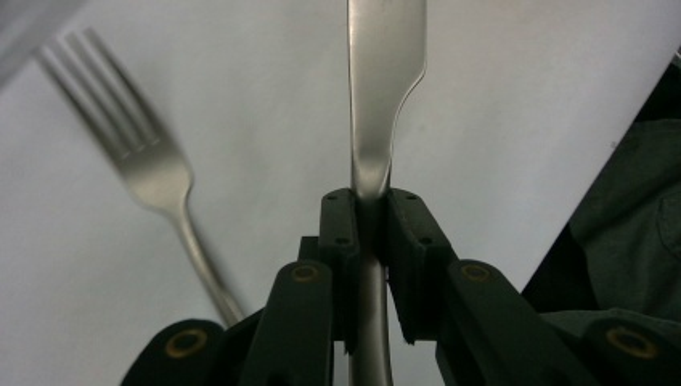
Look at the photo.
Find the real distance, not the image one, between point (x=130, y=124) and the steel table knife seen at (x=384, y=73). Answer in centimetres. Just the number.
10.3

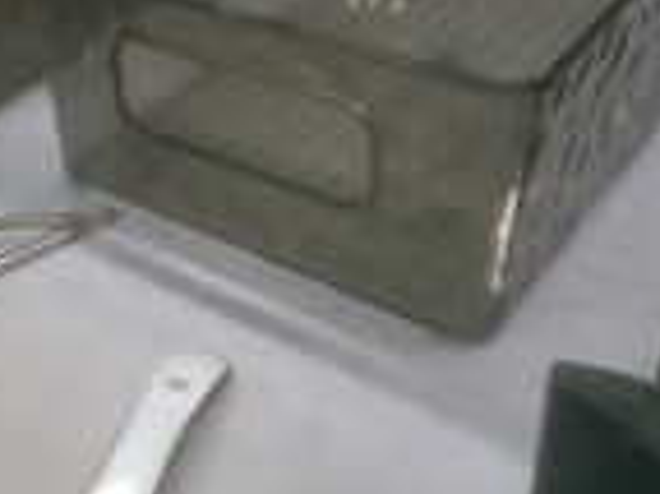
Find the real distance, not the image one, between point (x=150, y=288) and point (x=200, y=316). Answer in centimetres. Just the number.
1.9

